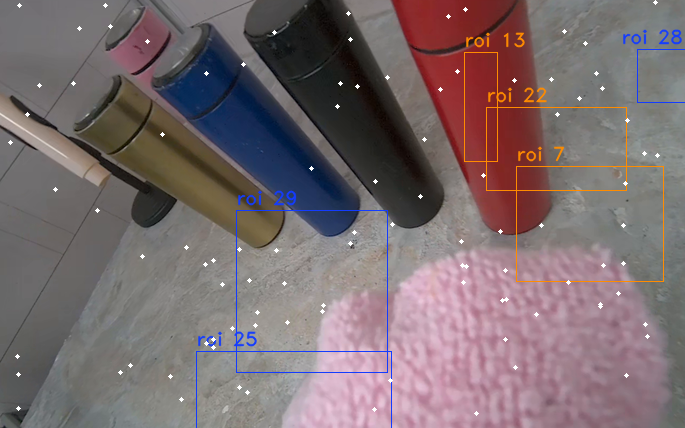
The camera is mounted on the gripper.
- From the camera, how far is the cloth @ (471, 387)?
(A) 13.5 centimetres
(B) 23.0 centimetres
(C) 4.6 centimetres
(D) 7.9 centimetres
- C
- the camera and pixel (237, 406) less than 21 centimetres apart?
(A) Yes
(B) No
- B
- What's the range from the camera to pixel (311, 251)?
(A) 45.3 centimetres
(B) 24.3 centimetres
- A
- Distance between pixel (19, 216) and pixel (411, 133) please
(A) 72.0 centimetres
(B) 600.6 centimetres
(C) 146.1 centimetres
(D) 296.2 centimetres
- A
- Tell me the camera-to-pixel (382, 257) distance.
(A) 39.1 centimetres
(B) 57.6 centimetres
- A
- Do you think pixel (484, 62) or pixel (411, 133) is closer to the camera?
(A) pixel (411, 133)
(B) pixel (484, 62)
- B
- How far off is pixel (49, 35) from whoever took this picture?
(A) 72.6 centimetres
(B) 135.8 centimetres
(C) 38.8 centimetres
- A
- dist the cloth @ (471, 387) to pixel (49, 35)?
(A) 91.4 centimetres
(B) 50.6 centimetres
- A
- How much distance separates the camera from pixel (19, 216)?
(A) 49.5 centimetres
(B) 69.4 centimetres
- B
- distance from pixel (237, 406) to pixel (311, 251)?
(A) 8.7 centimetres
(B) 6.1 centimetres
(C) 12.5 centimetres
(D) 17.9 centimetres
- D
